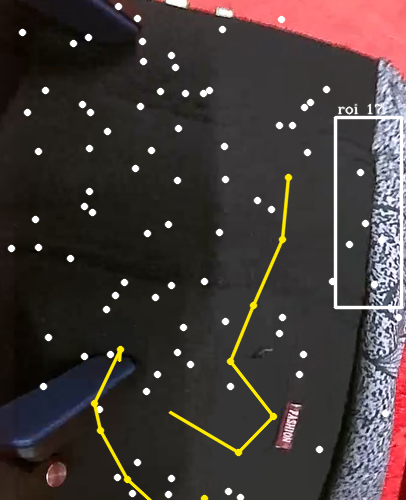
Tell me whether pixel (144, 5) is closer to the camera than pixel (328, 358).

Yep.

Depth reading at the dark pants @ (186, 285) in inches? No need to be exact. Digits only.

5

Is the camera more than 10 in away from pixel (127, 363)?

Nope.

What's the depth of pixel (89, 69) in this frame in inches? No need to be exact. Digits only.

4

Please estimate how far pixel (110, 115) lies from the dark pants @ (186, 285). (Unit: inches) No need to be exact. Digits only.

2

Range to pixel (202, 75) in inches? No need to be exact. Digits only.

5

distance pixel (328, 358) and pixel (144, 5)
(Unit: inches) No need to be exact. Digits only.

6

